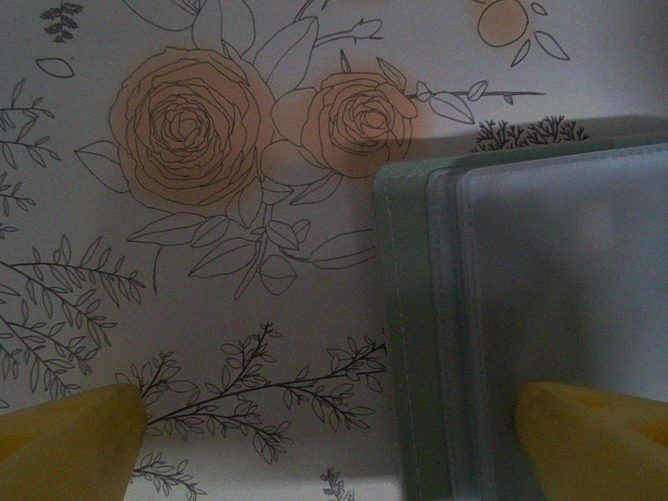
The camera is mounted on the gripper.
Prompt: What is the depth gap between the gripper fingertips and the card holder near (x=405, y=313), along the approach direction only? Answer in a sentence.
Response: The remaining forward travel before the fingers are even with the card holder near (x=405, y=313) is 6 mm.

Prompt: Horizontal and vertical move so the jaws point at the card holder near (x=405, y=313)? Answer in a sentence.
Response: Before approaching the card holder near (x=405, y=313), the arm must first move 13 mm right and 20 mm up.

